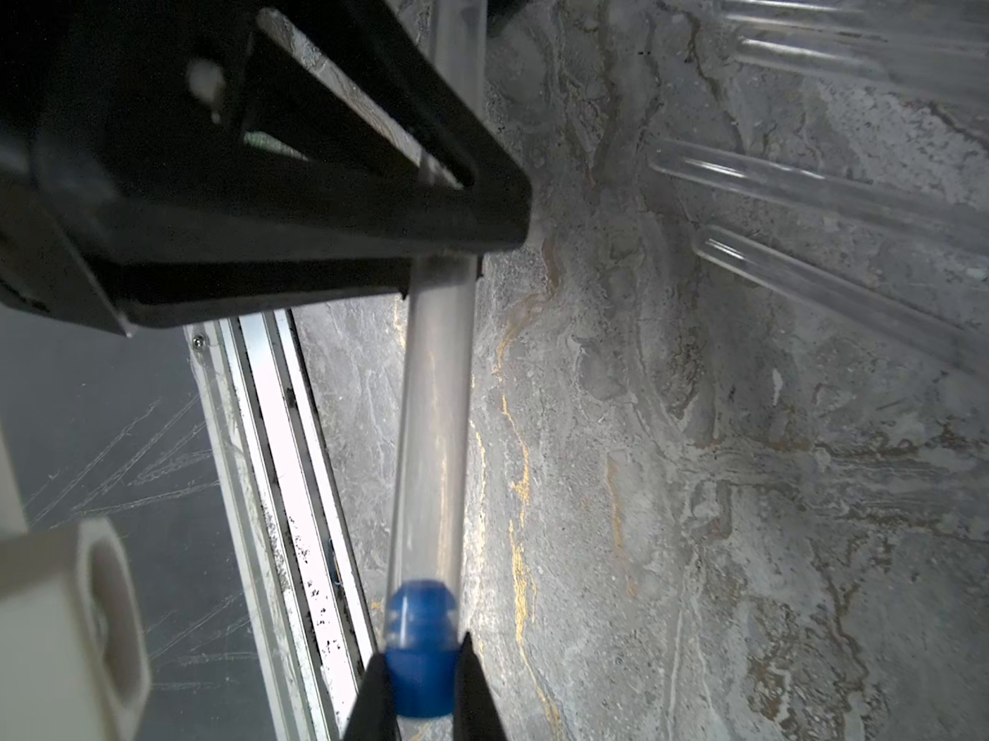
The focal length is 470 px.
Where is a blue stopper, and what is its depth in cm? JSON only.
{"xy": [420, 691], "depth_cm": 8.6}
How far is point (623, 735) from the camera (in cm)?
23.3
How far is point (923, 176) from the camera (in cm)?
19.6
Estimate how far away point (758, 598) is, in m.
0.214
